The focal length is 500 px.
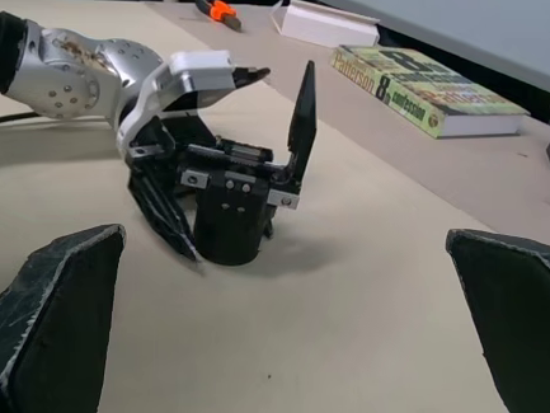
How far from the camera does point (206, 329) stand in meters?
0.268

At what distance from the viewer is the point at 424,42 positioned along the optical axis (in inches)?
39.80

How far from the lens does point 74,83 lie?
338 millimetres

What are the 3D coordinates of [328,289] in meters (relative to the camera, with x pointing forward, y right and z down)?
(0.318, 0.033, 0.052)

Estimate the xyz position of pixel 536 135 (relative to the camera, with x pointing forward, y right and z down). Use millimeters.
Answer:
(675, 351, -96)

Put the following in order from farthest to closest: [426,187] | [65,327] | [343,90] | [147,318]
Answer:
[343,90], [426,187], [147,318], [65,327]

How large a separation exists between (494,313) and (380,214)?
12.72 inches

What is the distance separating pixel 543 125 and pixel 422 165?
0.315m

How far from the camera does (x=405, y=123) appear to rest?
601mm

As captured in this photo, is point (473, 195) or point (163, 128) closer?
point (163, 128)

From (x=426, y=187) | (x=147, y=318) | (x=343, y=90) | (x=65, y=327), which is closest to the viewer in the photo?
(x=65, y=327)

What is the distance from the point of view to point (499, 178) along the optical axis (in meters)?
0.525

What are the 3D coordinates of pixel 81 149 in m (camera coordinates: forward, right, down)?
(0.388, -0.153, -0.045)

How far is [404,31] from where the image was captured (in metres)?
1.031

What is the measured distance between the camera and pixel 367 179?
45.5 centimetres

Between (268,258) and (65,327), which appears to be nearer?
(65,327)

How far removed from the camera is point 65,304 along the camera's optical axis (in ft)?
0.231

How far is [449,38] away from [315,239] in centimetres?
77.3

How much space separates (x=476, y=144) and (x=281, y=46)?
1.101 feet

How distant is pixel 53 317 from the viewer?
0.219 ft

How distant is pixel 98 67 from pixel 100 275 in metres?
0.294

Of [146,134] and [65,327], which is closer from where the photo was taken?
[65,327]

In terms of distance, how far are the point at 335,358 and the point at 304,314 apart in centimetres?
3.3
